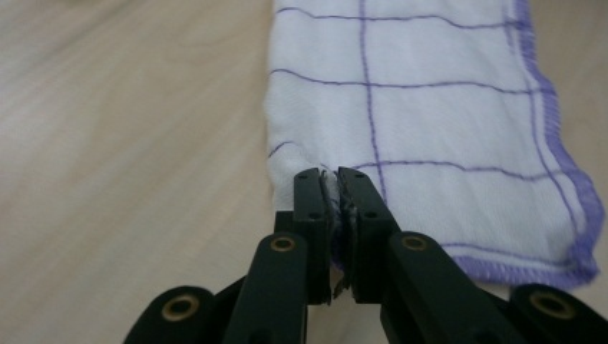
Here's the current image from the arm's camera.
Can you estimate how far the surface at (227, 106) is from the surface at (19, 123), in cm? Digits only.
9.3
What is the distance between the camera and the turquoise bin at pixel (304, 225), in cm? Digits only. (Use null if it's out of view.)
null
At which pixel can you see the cloth, and how far away, in cm? (Use null if it's out of view.)
(430, 122), 14.7 centimetres
What's the as-the-crow-flies distance from the surface at (582, 267) to the surface at (380, 273), in cm? Digits only.
7.9
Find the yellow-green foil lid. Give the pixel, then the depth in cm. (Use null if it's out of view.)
null
